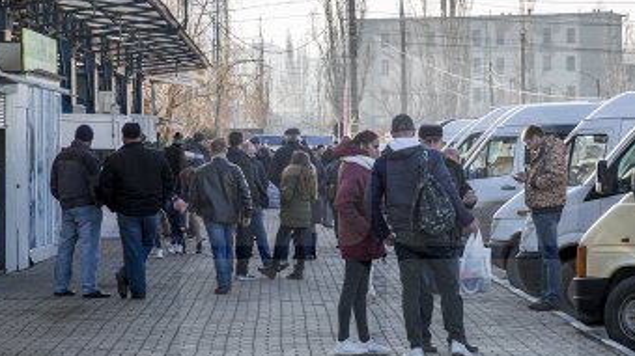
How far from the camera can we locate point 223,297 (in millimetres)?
21867

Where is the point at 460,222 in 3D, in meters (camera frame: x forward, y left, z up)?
(14.78, -1.01, -0.32)

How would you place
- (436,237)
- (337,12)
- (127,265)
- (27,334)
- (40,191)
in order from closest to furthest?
(436,237)
(27,334)
(127,265)
(40,191)
(337,12)

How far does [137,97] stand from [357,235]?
4225 centimetres

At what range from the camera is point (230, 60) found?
79342mm

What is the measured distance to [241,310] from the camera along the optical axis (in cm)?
2003

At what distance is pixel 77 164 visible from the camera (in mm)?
21742

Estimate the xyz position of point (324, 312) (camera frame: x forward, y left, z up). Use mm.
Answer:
(19693, -61, -1272)

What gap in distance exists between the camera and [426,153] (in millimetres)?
14734

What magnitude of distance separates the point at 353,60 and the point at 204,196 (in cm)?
2070

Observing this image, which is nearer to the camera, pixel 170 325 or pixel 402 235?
pixel 402 235

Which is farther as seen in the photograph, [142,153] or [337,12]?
[337,12]

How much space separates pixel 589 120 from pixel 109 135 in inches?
462

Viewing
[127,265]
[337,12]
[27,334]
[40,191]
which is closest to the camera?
[27,334]

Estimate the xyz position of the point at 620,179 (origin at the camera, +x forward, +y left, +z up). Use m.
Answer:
(19.34, -2.82, -0.02)

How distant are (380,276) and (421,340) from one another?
971cm

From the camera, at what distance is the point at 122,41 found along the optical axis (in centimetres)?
4783

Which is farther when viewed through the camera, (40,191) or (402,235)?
(40,191)

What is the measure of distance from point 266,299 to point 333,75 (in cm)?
5686

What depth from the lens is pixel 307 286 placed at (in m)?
23.8

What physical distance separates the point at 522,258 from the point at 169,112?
2033 inches

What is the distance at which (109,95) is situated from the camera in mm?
45779

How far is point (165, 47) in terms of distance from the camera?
4955 centimetres
